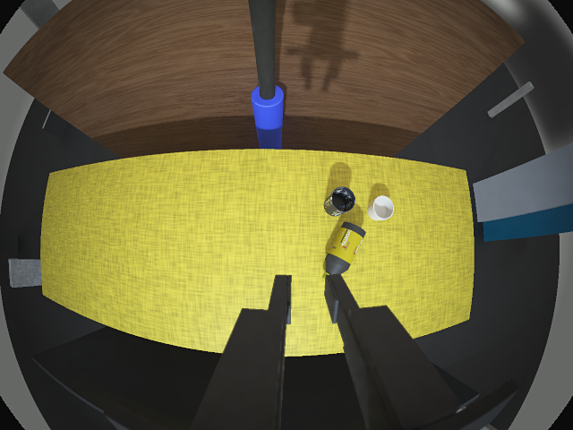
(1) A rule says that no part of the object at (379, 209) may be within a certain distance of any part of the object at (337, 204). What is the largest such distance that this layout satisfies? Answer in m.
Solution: around 0.057 meters
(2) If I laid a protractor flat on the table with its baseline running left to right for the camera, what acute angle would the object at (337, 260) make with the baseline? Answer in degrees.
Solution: around 61 deg
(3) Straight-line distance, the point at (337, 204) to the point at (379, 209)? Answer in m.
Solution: around 0.111 meters
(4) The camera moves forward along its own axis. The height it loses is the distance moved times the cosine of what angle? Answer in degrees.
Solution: around 9 deg
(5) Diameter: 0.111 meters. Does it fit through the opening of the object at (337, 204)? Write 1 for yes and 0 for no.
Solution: 0
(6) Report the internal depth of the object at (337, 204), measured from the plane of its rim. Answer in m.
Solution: around 0.068 meters
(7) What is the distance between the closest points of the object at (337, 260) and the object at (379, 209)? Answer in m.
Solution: around 0.049 meters
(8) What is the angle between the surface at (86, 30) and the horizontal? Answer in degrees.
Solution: around 90 deg
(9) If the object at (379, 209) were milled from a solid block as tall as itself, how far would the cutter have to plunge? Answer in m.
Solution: around 0.034 meters
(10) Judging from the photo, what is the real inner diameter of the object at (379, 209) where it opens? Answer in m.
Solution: around 0.052 meters
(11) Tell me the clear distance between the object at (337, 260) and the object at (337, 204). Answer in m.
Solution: around 0.017 meters
